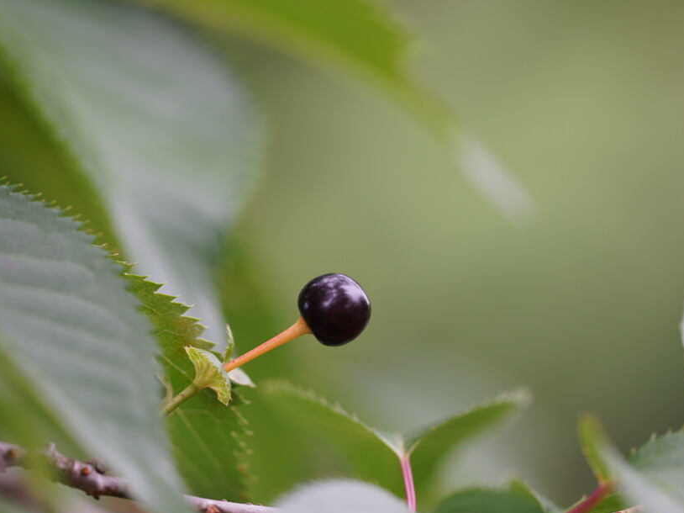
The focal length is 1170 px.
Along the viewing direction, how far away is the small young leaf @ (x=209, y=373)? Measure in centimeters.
15.0 centimetres
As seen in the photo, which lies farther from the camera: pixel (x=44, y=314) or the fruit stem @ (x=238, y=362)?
The fruit stem @ (x=238, y=362)
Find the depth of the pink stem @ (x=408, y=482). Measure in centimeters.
17.1 centimetres
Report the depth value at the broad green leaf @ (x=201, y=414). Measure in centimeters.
16.2 centimetres
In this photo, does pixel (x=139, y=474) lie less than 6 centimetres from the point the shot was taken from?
No
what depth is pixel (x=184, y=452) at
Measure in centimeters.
16.5 centimetres
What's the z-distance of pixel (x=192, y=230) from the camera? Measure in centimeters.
22.4 centimetres
